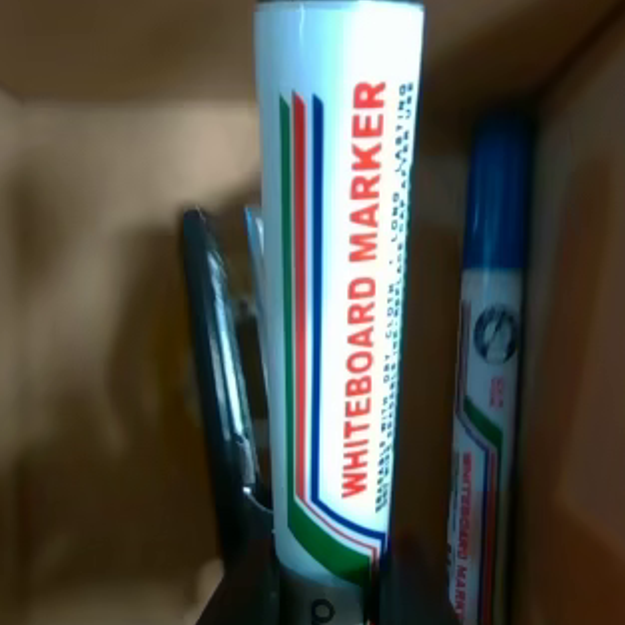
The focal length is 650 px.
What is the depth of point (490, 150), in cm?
15.4
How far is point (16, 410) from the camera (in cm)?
17.3
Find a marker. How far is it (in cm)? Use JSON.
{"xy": [492, 326], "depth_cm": 15.7}
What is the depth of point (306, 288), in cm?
6.8
